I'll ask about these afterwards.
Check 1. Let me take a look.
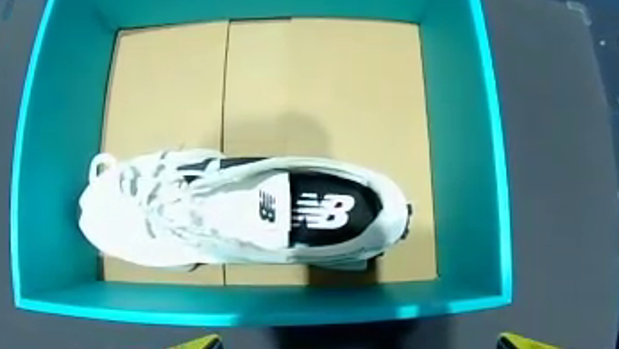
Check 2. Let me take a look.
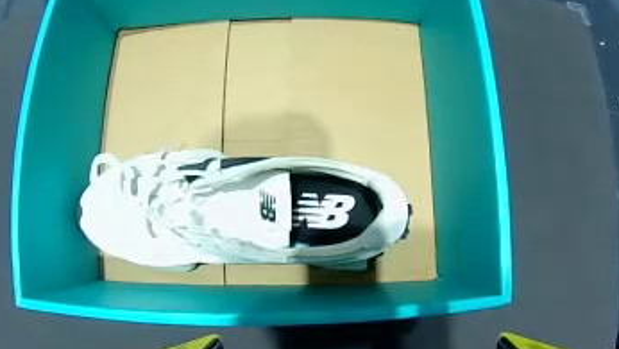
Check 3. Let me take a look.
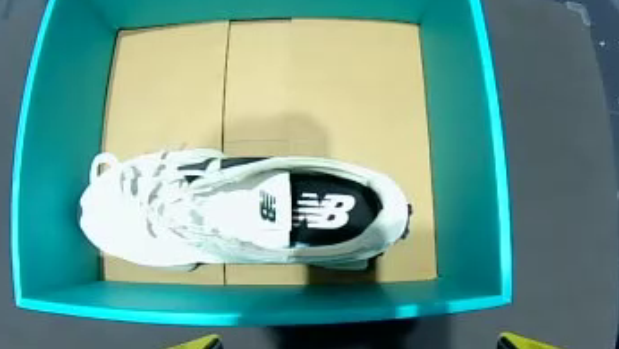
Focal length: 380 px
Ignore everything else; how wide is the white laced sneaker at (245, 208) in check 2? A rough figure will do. 76 mm
